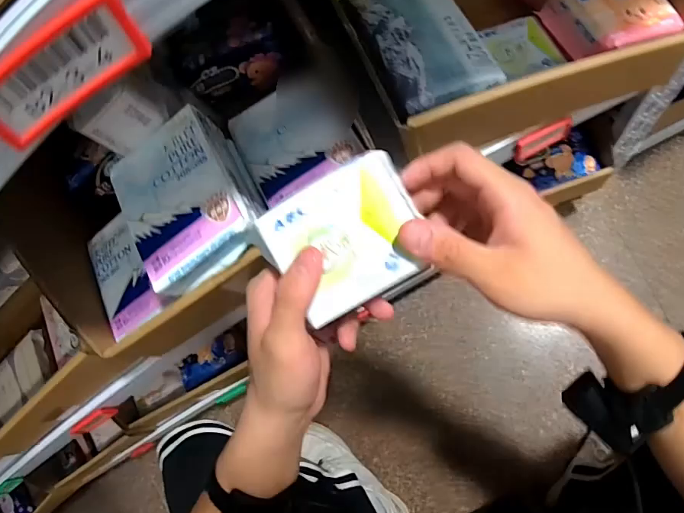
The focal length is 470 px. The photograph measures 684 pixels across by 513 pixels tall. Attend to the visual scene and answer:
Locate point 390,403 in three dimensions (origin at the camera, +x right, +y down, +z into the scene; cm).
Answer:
(9.3, 29.0, 89.4)

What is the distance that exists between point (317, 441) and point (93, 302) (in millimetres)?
573

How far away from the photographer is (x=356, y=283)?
0.871 ft

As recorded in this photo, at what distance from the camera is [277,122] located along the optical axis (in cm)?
40.8

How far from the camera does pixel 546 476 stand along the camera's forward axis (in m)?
0.75

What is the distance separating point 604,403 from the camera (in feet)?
0.94

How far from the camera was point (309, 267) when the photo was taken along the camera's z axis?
0.26 meters

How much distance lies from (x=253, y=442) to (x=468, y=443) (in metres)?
0.65

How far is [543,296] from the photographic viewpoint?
0.24 metres

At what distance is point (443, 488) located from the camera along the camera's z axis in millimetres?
825

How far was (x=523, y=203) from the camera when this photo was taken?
24.9 centimetres

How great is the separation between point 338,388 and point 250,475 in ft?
2.12

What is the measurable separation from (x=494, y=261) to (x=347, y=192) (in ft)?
0.29

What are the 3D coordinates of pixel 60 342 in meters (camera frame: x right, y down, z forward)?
(-0.318, 0.082, 0.451)

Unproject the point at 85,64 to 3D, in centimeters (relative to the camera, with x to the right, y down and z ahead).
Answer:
(-9.8, -7.4, 14.8)

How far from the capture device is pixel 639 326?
0.795 ft

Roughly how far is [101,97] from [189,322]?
0.26 m
